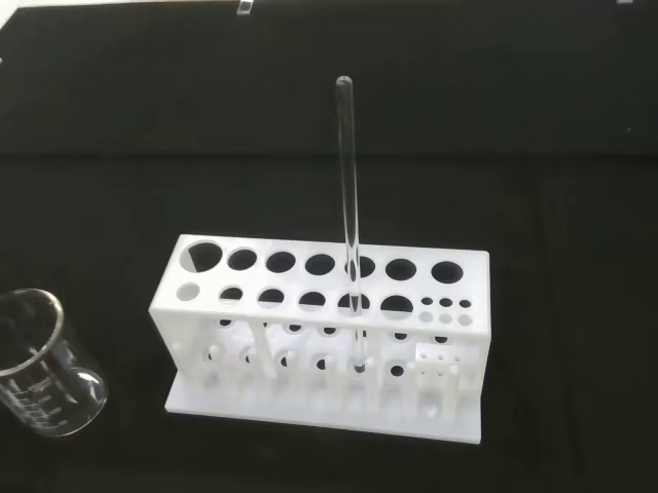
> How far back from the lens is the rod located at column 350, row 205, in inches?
14
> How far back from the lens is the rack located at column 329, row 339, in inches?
20
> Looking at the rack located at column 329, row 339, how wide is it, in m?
0.13
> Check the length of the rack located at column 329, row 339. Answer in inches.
9
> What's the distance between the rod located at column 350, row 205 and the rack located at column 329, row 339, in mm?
165
